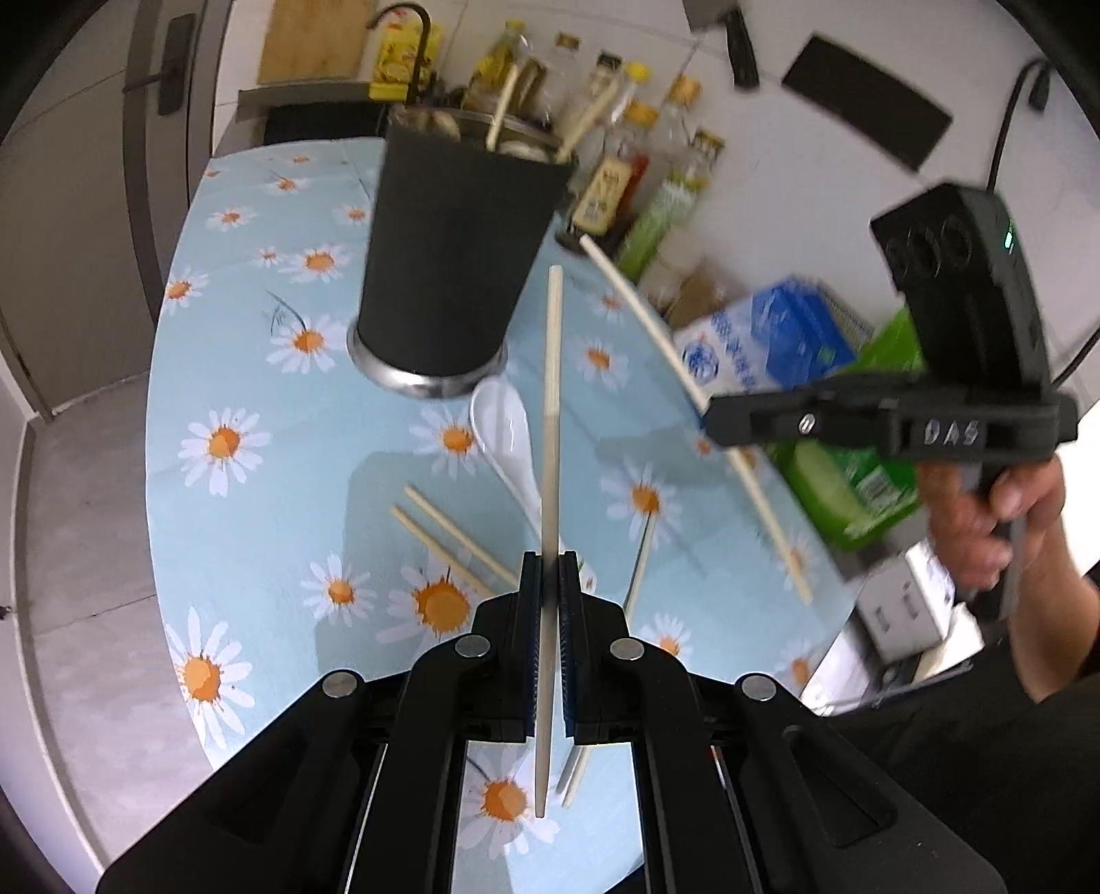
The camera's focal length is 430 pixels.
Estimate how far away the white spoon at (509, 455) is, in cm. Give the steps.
True span ≈ 2.8 cm
Endpoints: (486, 460), (531, 452)
Apparent span = √((531 − 486)² + (460 − 452)²) = 46 px
Distance = focal length × true span / apparent span = 430 × 2.8 / 46 = 26.2 cm
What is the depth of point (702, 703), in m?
0.069
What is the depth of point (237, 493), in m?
0.188
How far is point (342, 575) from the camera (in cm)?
19.1
